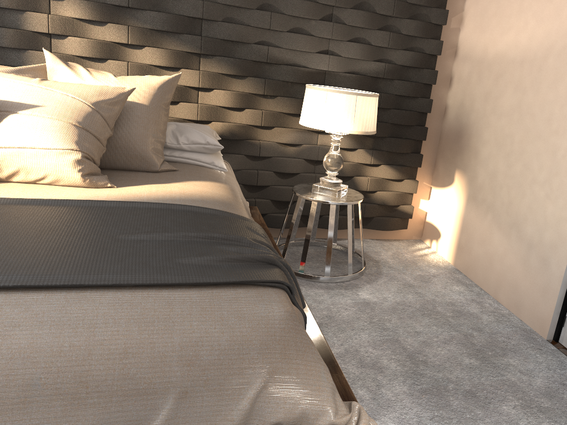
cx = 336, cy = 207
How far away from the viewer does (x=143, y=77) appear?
2.41 metres

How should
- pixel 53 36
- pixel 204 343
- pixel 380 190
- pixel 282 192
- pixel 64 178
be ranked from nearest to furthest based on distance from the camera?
pixel 204 343
pixel 64 178
pixel 53 36
pixel 282 192
pixel 380 190

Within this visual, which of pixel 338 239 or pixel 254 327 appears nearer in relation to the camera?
pixel 254 327

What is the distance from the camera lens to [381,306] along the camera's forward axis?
267 centimetres

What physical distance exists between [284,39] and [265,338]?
2.28 meters

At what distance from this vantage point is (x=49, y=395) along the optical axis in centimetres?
103

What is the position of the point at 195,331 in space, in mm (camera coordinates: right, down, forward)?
(-348, 304, 1194)

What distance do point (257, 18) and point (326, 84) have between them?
1.96 ft

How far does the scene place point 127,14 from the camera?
109 inches

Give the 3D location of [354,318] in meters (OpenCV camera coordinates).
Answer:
(0.09, 0.57, 2.50)

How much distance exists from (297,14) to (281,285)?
83.7 inches

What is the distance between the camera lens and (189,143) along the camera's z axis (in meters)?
2.62

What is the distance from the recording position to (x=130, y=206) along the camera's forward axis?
1.75 meters

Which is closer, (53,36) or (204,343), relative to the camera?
(204,343)

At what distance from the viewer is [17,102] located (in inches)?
75.2

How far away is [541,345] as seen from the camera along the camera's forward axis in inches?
97.5

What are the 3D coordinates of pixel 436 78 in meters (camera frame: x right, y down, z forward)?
(0.70, -0.91, 3.42)

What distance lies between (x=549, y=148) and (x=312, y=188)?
1387 millimetres

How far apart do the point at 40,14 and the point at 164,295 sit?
2176 millimetres

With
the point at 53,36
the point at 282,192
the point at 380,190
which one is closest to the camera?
the point at 53,36

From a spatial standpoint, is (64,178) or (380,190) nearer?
(64,178)

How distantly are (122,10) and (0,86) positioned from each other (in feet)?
3.38

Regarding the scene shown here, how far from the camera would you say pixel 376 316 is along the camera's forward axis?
100 inches
